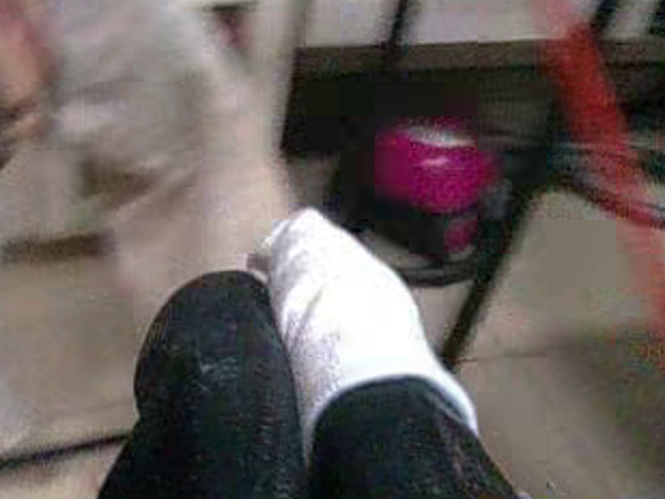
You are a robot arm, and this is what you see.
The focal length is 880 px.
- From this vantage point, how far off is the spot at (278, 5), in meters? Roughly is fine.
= 1.12
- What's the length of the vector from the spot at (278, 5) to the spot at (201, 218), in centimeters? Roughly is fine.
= 64
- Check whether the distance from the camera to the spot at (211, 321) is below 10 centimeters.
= Yep.
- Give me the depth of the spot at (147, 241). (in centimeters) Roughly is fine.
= 59
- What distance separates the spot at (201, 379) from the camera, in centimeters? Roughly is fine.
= 7
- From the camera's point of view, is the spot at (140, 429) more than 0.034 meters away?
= Yep.
